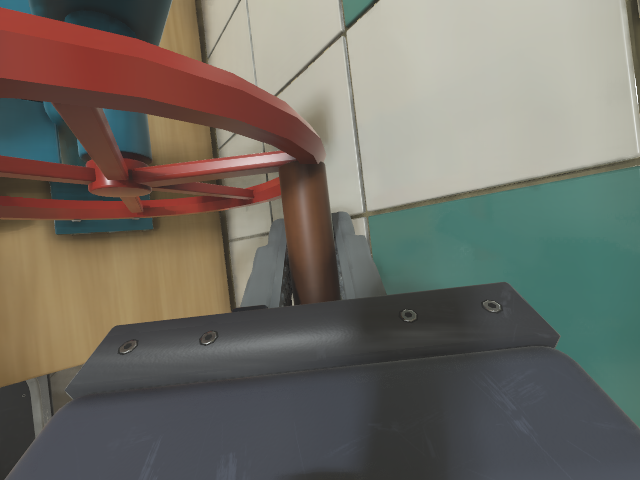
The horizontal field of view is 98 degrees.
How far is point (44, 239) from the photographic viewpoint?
12.98 inches

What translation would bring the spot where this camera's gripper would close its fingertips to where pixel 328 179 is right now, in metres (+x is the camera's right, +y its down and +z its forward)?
(0.012, -0.051, 0.097)

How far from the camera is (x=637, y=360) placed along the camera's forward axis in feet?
0.39

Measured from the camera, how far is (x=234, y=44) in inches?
15.15

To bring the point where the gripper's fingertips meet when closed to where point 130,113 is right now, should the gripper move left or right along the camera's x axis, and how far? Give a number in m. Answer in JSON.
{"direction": "left", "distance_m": 0.080}

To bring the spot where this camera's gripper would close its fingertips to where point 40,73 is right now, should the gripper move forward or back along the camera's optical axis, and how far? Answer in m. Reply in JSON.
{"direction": "back", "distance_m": 0.115}

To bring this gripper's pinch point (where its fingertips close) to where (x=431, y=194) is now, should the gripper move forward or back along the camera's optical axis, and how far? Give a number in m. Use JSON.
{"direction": "forward", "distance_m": 0.020}

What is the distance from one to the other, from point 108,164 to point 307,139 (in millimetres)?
72

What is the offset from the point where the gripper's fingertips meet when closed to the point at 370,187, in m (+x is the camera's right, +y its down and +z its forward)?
(0.045, -0.036, 0.059)

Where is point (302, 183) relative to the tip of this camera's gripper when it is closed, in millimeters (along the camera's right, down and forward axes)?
(-3, -18, -45)

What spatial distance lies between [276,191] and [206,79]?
0.403 ft

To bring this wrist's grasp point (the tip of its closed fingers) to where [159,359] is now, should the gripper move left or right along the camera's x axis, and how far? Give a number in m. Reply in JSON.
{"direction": "left", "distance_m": 0.034}

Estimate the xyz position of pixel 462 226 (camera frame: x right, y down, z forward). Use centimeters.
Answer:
(8.7, -0.8, 17.1)

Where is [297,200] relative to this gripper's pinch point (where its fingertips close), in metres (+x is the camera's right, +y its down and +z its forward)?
(-0.005, -0.011, -0.044)

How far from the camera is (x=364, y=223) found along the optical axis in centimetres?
23.2

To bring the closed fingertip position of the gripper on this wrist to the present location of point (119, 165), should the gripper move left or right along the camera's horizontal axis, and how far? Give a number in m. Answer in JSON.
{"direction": "left", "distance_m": 0.070}

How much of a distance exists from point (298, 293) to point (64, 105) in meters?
0.09

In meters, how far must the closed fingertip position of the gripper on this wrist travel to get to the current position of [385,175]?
0.08

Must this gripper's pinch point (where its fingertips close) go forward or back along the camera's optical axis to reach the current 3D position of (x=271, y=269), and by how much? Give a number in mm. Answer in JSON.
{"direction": "back", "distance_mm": 48}

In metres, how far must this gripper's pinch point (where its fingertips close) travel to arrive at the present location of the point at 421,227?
0.08
